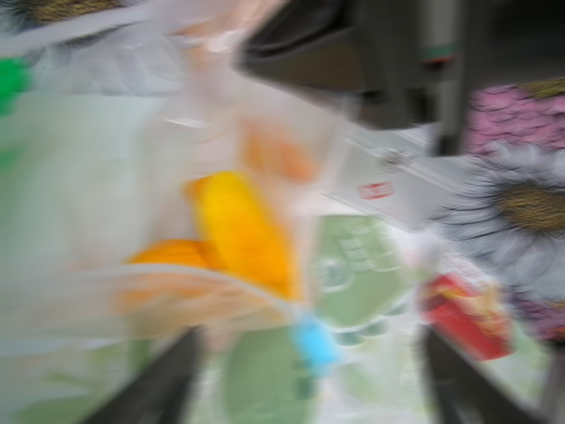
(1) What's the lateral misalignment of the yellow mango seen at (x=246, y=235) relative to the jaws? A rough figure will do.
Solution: 5 cm to the left
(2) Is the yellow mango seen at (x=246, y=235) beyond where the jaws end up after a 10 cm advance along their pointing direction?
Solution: No
